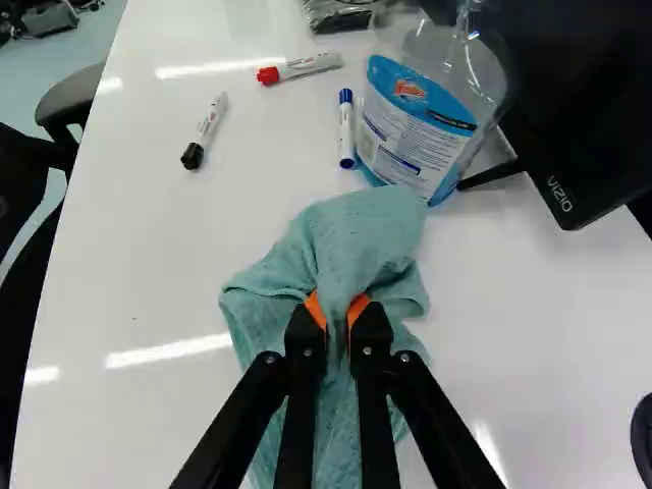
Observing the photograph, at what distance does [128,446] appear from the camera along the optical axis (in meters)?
0.162

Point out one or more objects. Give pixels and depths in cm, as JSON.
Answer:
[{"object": "white desk", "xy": [121, 276], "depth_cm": 21.1}]

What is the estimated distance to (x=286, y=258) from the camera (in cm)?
18.9

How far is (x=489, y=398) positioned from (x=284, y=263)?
187 millimetres

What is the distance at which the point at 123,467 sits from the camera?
157 mm

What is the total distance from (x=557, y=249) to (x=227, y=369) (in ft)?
1.036

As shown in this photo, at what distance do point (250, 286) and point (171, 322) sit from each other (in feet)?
0.250

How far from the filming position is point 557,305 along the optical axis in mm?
211

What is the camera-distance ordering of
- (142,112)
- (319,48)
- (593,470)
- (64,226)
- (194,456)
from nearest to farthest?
(194,456) → (593,470) → (64,226) → (142,112) → (319,48)

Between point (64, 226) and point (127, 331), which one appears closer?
point (127, 331)

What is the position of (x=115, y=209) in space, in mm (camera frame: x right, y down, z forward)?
(-217, -45, 237)

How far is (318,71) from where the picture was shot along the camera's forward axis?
1.097ft

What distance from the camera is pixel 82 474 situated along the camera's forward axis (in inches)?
6.02

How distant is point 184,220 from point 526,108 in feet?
1.088

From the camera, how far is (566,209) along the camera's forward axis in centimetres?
19.0

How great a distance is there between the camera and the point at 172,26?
14.47 inches

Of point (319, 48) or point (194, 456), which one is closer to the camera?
point (194, 456)

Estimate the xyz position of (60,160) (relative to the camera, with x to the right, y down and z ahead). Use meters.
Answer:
(-0.525, -0.180, 0.448)
